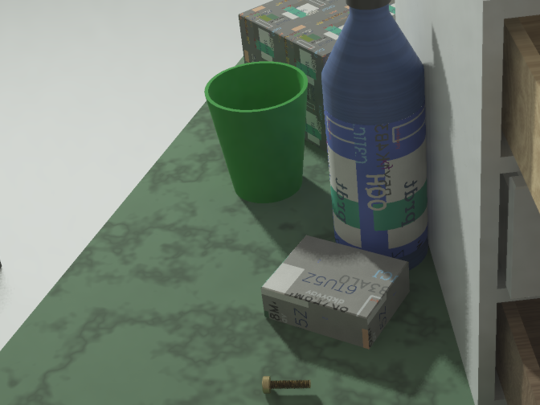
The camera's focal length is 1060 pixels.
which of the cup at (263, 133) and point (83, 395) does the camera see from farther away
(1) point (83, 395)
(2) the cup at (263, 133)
2

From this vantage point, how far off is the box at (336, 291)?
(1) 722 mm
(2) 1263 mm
1

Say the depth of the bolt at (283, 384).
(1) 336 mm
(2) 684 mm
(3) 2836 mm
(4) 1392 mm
2

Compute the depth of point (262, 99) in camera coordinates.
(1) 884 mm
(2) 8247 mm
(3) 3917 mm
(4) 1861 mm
1

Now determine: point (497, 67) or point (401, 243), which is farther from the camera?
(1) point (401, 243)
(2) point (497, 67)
1

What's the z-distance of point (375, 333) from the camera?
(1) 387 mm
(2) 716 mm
2

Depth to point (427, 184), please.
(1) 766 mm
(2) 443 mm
1

